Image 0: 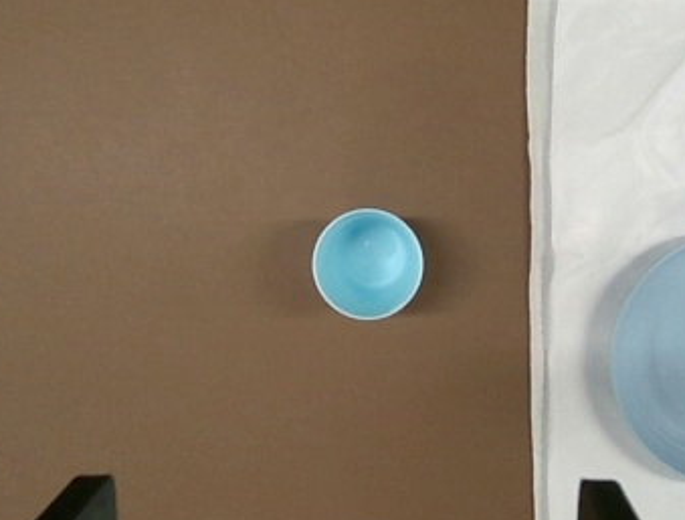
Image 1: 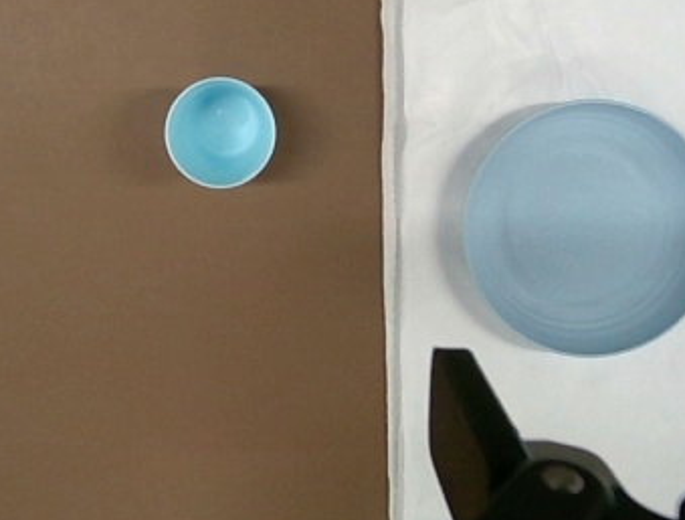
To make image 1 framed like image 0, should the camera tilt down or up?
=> up
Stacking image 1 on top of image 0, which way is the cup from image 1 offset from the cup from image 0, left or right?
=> left
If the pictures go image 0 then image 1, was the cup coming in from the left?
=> no
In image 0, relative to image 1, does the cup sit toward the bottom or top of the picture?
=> bottom
